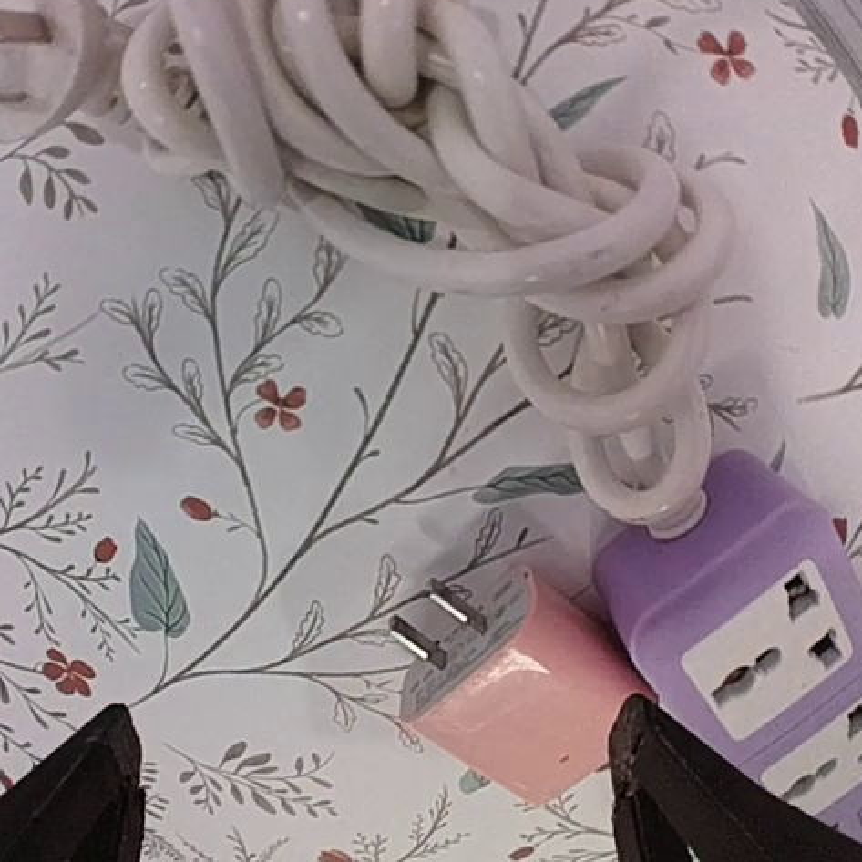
Q: Could a small leftward step, from the camera's view, help line the gripper up with the purple power strip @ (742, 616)?
A: No
Q: If the purple power strip is the target, which direction of camera turn would correct the aim, right or left?
A: Right
